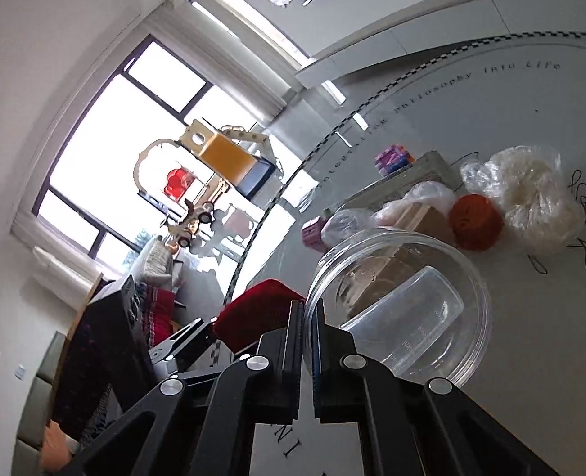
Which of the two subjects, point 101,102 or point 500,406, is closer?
point 500,406

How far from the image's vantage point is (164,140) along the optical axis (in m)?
2.76

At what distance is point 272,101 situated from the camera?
330.2 centimetres

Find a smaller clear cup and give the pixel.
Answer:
[410,310]

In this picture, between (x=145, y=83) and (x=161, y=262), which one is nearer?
(x=161, y=262)

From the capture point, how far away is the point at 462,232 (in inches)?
7.22

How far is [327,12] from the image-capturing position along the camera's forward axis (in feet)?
5.04

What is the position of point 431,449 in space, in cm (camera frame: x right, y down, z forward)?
(3.4, 5.4, 4.8)

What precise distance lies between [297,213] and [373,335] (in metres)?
0.35

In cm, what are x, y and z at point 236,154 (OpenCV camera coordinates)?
(-54.9, -80.7, 255.2)

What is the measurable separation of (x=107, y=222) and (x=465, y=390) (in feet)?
13.21

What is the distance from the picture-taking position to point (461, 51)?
0.36 meters

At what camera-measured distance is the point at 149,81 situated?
279.8 cm

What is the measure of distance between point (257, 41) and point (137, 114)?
177.3 centimetres

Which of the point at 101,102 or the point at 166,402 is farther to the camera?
the point at 101,102

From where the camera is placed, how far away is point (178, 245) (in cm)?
291.9

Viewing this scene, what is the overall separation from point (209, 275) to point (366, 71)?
1.96 m

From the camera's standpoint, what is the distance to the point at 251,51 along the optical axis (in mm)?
2944
